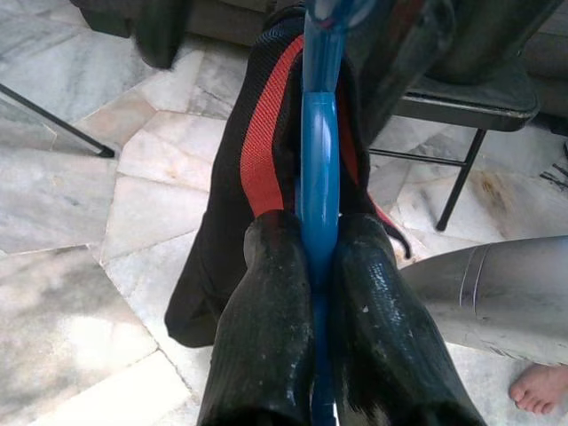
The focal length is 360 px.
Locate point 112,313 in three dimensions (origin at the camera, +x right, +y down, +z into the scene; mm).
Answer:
(-347, 198, 716)

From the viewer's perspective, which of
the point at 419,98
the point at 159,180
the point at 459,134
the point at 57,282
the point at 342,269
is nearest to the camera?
the point at 342,269

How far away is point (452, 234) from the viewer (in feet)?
3.024

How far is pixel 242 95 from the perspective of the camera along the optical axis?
0.116 metres

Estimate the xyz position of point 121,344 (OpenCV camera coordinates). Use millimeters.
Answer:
(-319, 252, 692)

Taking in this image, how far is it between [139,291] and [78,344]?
14.4 cm

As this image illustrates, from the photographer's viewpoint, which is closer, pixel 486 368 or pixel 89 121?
pixel 486 368

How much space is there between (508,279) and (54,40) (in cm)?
127.5

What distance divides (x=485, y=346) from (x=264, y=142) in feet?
0.992

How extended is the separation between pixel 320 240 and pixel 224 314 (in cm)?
2.7

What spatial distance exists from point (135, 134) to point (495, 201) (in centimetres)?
100.4

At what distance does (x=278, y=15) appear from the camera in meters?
0.128

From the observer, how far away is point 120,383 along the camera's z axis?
2.174 ft

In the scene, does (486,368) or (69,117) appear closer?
(486,368)

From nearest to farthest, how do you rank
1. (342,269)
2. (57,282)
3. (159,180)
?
(342,269), (57,282), (159,180)

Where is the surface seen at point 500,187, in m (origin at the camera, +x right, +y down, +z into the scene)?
(0.627, -0.083, 1.024)

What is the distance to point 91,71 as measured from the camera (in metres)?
1.004

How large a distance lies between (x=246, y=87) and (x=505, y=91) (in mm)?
653

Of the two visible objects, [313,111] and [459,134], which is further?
[459,134]

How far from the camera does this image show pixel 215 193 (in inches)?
5.29

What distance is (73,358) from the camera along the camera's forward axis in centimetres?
66.7

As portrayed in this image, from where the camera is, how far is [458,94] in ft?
1.922

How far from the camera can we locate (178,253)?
796 millimetres
